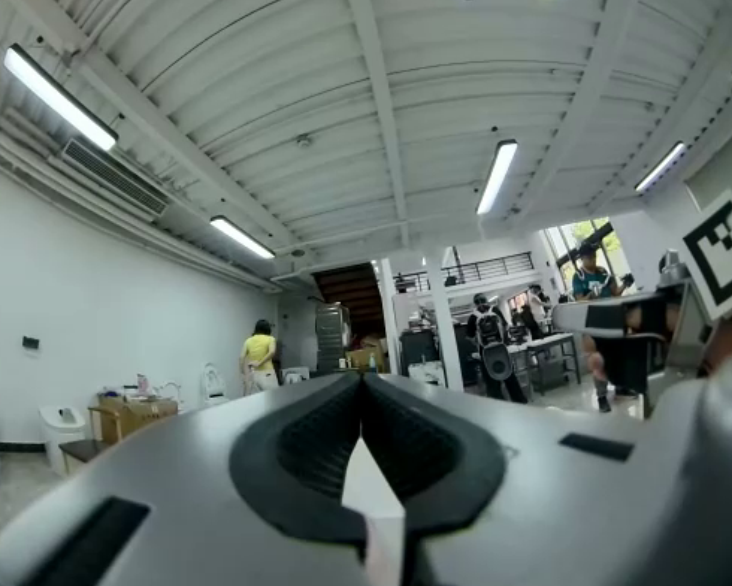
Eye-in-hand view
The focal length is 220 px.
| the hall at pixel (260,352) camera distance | 287.3 centimeters. |
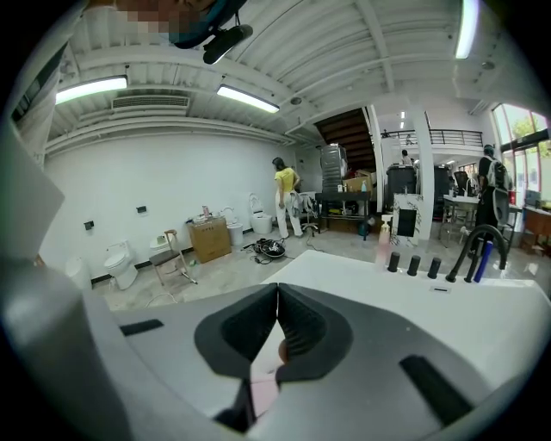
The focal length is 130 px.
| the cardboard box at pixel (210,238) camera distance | 202.2 centimeters. |
